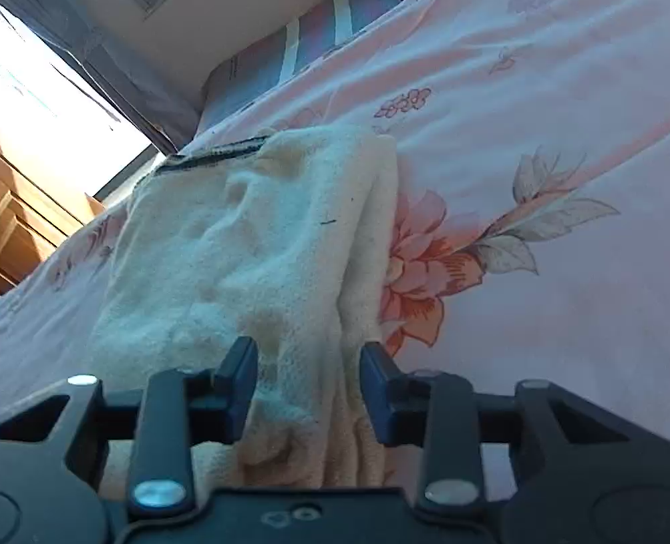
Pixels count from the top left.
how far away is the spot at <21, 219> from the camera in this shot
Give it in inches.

84.2 in

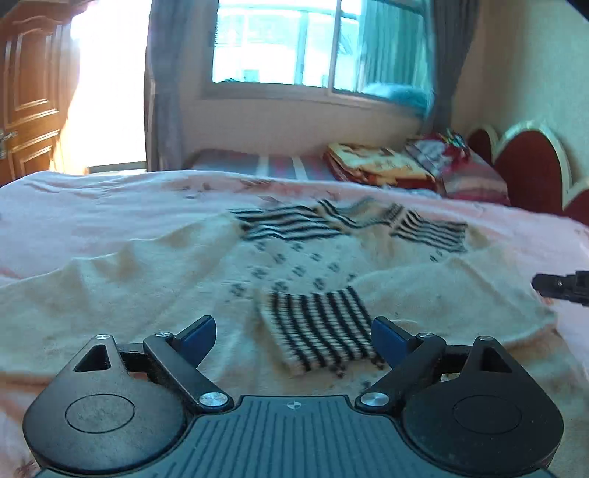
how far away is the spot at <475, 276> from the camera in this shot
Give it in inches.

10.3 in

